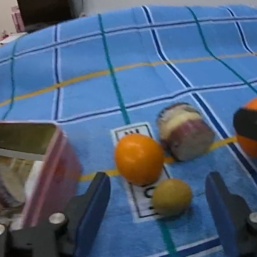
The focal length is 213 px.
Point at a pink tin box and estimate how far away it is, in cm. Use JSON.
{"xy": [50, 164], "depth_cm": 12.2}
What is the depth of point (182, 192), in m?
0.13
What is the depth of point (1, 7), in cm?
184.1
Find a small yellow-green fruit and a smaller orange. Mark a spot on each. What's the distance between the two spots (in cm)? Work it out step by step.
Small yellow-green fruit: at (171, 197), depth ~ 12.9 cm
Smaller orange: at (139, 159), depth ~ 14.3 cm
Offset in the image plane ~ 3.0 cm
Depth offset = 14.3 - 12.9 = 1.4 cm
Distance = sqrt(offset in the image plane**2 + depth offset**2) = sqrt(3.0**2 + 1.4**2) = 3.3 cm
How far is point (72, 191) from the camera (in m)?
0.15
